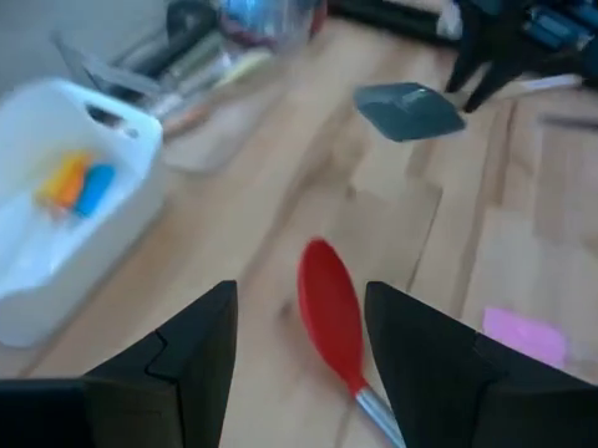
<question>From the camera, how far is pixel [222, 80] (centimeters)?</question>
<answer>approx. 48.1 cm</answer>
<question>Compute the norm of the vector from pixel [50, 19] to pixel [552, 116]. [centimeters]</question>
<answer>approx. 258.4 cm</answer>
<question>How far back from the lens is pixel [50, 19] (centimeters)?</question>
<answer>approx. 215.7 cm</answer>
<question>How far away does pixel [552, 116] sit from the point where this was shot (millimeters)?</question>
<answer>approx. 517 mm</answer>
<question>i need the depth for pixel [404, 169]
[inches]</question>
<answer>approx. 17.0 in</answer>
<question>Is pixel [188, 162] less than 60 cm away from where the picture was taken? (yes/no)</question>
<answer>yes</answer>
